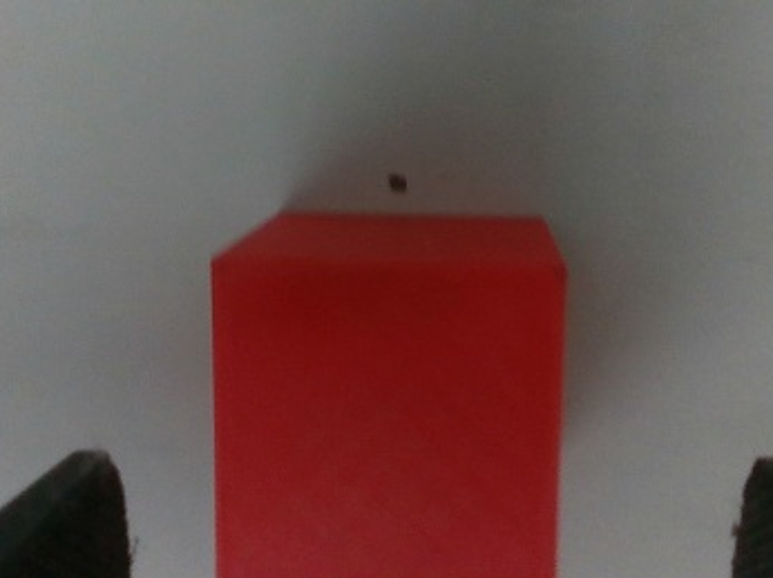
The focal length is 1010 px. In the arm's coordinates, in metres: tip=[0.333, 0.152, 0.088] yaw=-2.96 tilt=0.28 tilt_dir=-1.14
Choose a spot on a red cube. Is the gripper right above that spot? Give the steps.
Red cube: pixel (387, 315)
Spot straight below the gripper: (427, 475)
Offset right in the image ~ -0.006 m
Offset up in the image ~ 0.022 m
Image right, in the arm's axes = (cos(yaw), sin(yaw)) = (cos(-2.96), sin(-2.96)) = (-0.984, -0.181)
Image up, in the arm's axes = (-sin(yaw), cos(yaw)) = (0.181, -0.984)
Move = offset right * image right + offset up * image up = -0.006 * (-0.984, -0.181) + 0.022 * (0.181, -0.984) = (0.010, -0.021) m
Goal = tip + move = (0.333, 0.152) + (0.010, -0.021) = (0.343, 0.131) m
Length of the move = sqrt(0.010**2 + (-0.021)**2) = 0.023 m
Lined up (within 0.02 m)? 0.023 >= 0.02, so no
